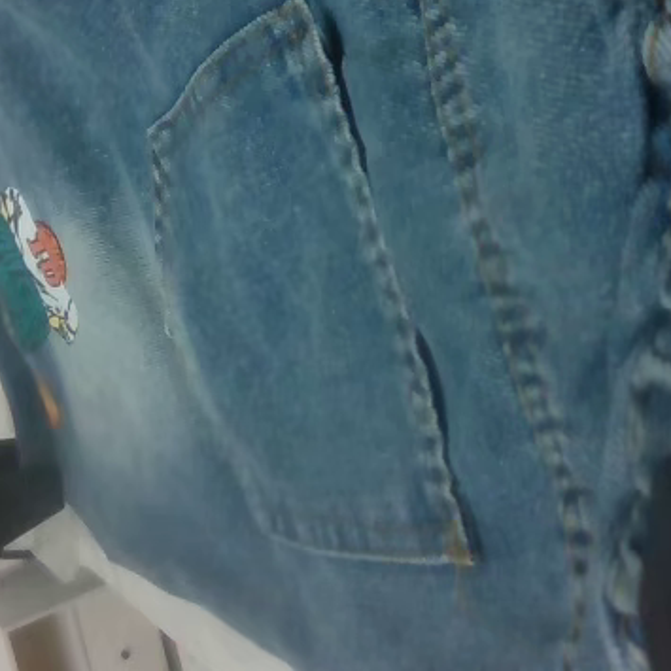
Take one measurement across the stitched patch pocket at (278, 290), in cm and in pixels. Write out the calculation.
Real size ≈ 12.0 cm
Edges: (207, 62), (361, 556)
Size in the image = √((361 − 207)² + (556 − 62)²) = 517 px
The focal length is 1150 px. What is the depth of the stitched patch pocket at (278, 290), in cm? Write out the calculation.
Distance = focal length × real size ÷ size in the image = 1150 × 12.0 ÷ 517 = 26.7 cm
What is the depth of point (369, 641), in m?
0.280
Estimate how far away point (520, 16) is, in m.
0.170
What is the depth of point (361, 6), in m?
0.210
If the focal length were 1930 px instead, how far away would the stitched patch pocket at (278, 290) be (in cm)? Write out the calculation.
Distance = focal length × real size ÷ size in the image = 1930 × 12.0 ÷ 517 = 44.8 cm
